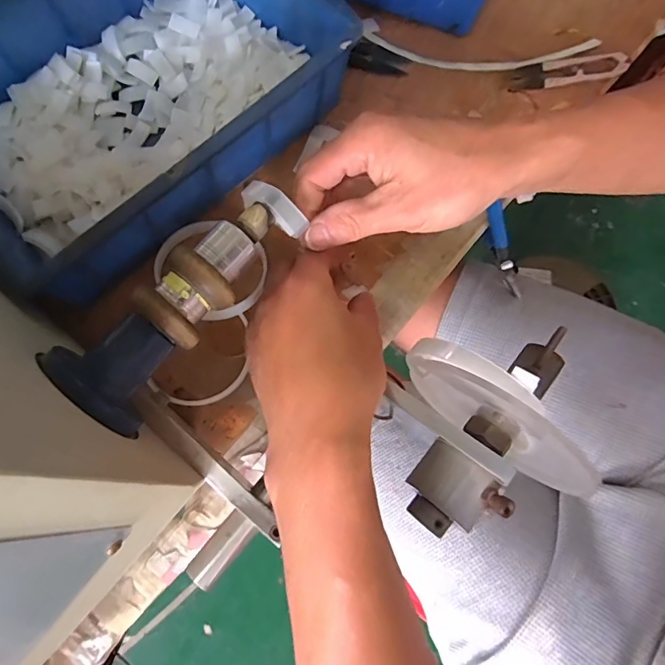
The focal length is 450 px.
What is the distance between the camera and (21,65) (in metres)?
0.33

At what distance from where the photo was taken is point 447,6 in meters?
0.38

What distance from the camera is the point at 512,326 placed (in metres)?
0.41

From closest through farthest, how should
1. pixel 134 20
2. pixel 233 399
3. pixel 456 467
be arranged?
1. pixel 456 467
2. pixel 233 399
3. pixel 134 20

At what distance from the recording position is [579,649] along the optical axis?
0.34m

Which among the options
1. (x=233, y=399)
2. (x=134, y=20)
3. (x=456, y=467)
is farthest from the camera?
(x=134, y=20)

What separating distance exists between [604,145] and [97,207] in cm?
31.6

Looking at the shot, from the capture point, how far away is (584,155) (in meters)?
0.24

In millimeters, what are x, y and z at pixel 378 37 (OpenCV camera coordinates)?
(39, -262, 398)

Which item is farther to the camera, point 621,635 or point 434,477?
point 621,635

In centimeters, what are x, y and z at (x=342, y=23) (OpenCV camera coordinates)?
(0.6, -21.2, 30.5)

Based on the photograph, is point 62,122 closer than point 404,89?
Yes

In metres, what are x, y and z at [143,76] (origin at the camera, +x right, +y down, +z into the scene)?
(-0.161, -0.218, 0.358)

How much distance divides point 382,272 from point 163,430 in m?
0.20

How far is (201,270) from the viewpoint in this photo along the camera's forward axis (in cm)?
21.6

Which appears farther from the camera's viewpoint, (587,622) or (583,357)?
(583,357)

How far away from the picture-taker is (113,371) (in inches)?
8.55

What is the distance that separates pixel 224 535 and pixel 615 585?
0.28 m

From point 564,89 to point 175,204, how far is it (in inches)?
13.50

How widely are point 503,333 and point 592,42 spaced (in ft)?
0.86

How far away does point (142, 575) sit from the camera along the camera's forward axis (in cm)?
30.0

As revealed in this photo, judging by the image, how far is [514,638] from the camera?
13.65 inches

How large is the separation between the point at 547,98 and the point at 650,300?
0.97 meters
